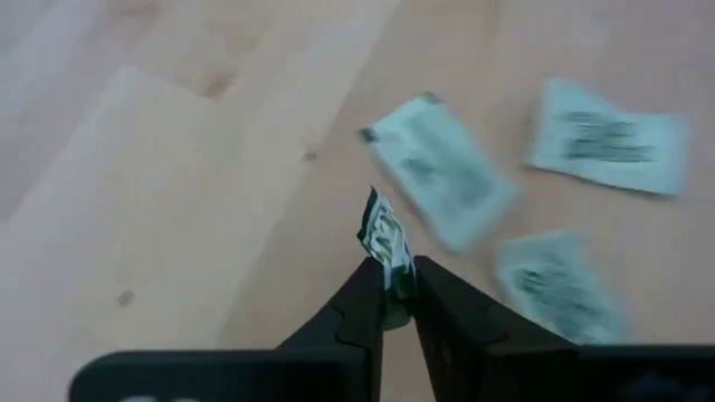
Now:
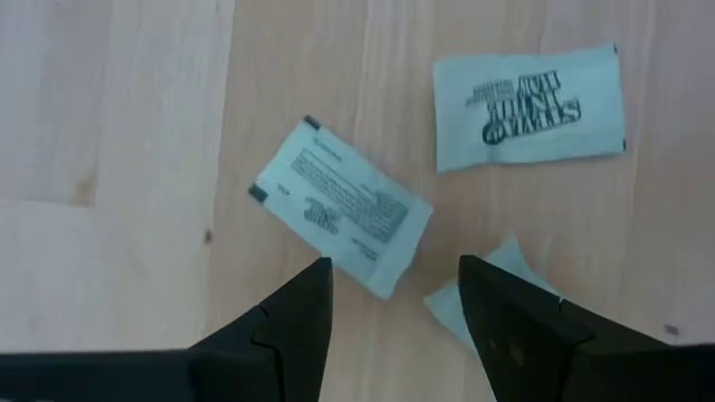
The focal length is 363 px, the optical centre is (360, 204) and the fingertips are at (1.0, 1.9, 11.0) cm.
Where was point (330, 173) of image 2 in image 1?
[437, 138]
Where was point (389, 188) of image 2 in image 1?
[483, 165]
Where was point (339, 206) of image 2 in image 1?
[438, 164]
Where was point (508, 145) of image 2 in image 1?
[589, 162]
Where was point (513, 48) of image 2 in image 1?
[605, 97]
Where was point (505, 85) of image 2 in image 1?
[598, 116]
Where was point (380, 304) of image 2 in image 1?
[448, 256]
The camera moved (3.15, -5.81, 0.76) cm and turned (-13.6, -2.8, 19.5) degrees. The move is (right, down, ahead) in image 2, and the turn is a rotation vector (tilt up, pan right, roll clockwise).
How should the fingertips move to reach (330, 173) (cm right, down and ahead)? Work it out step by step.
In image 1: (437, 138)
Lens distortion: small
Corrected for the turn = (437, 138) rotated by (13.6, 2.8, -19.5) degrees = (418, 15)
Parallax in y = 15 - 173 = -158 px
Pixels from centre = 15 - 204 = -189 px
Depth = (focal length × move down - pixels from centre × move ahead) / parallax = (363 × (-5.81) - (-189) × 0.76) / (-158) = (-2109.03 - (-143.64)) / (-158) = -1965.39 / (-158) = 12.4 cm
Right of the camera = (x - centre x) × depth / focal length = (330 - 360) × 12.4 / 363 = -1.0 cm
Down from the camera = (y - centre y) × depth / focal length = (173 - 204) × 12.4 / 363 = -1.1 cm
From the fingertips = (right, down, depth) - fingertips = (-1.0, -1.1, 12.4) - (1.0, 1.9, 11.0) = (-2.0, -3.0, 1.4) cm
Is that point where the fingertips would close? no
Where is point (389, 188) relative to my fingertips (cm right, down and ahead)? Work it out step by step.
In image 1: (483, 165)
Lens distortion: small
Corrected for the turn = (483, 165) rotated by (13.6, 2.8, -19.5) degrees = (475, 27)
Parallax in y = 27 - 188 = -161 px
Pixels from centre = 27 - 204 = -177 px
Depth = (focal length × move down - pixels from centre × move ahead) / parallax = (363 × (-5.81) - (-177) × 0.76) / (-161) = (-2109.03 - (-134.52)) / (-161) = -1974.51 / (-161) = 12.3 cm
Right of the camera = (x - centre x) × depth / focal length = (389 - 360) × 12.3 / 363 = 1.0 cm
Down from the camera = (y - centre y) × depth / focal length = (188 - 204) × 12.3 / 363 = -0.5 cm
From the fingertips = (right, down, depth) - fingertips = (1.0, -0.5, 12.3) - (1.0, 1.9, 11.0) = (0.0, -2.4, 1.3) cm
Is that point where the fingertips would close? no
